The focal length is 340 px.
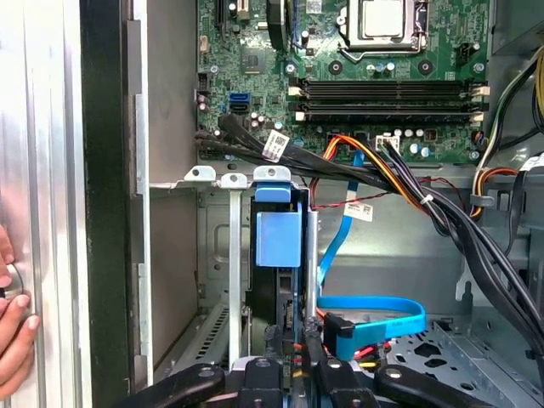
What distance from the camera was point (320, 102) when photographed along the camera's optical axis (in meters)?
0.282

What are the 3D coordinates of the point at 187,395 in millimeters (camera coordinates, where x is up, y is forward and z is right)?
(-53, 95, -24)

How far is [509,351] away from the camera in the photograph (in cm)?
24.8

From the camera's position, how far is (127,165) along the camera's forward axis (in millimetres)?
147

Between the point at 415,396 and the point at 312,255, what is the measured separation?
8.4 cm

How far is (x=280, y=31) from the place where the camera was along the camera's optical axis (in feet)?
0.765

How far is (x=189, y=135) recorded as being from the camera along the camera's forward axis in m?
0.279

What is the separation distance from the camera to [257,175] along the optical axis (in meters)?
0.157

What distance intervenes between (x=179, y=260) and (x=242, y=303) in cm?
11.2

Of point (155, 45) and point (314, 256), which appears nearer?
point (314, 256)

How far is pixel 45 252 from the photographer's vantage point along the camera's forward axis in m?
0.342

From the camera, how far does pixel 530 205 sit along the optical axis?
22.0 cm

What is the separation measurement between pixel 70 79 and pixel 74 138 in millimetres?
57

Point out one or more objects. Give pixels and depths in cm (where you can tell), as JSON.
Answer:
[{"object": "disk", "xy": [279, 255], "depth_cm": 15.9}, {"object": "blue flat cable", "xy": [393, 326]}]

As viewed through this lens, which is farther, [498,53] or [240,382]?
[498,53]

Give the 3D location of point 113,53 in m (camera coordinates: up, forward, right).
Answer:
(0.066, 0.141, -0.067)

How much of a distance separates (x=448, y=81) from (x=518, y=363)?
22.0cm

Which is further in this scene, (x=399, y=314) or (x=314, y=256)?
(x=399, y=314)
